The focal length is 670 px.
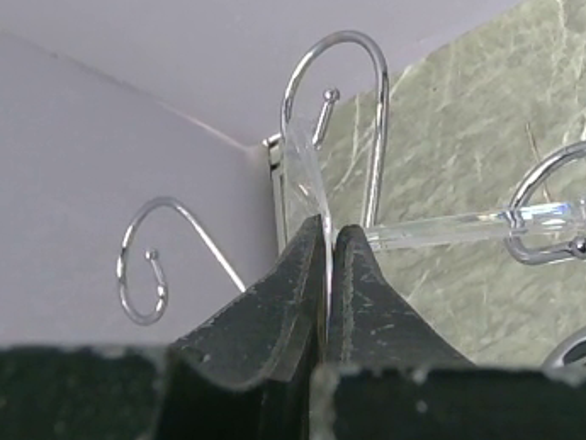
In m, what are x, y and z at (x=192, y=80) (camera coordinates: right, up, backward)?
(-0.101, 0.143, -0.683)

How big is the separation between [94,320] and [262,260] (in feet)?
0.73

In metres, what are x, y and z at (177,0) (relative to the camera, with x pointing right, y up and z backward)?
(-0.100, 0.191, -0.577)

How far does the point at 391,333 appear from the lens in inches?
3.39

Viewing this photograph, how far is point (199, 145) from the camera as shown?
741 millimetres

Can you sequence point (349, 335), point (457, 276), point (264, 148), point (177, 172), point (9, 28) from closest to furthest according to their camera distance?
point (349, 335)
point (457, 276)
point (9, 28)
point (177, 172)
point (264, 148)

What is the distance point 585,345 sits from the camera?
1.481 feet

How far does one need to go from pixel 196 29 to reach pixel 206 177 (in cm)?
17.3

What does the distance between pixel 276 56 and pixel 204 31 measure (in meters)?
0.08

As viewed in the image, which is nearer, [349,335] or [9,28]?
[349,335]

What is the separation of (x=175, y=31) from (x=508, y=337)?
39.6 centimetres

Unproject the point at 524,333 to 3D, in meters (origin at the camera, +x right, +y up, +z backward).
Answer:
(0.177, -0.087, -0.503)

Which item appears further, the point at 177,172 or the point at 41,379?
the point at 177,172

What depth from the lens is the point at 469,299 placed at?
542mm

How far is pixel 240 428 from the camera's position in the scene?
0.05 metres

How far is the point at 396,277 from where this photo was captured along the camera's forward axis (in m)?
0.60

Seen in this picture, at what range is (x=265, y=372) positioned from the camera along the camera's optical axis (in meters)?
0.07

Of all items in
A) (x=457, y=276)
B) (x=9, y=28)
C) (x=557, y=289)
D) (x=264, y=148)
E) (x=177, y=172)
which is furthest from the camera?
(x=264, y=148)

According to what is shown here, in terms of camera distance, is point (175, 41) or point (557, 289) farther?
point (175, 41)

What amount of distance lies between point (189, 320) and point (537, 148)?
0.35 meters

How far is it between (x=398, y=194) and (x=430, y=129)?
68mm

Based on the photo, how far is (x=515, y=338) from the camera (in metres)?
0.51

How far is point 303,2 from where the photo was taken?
1.916ft
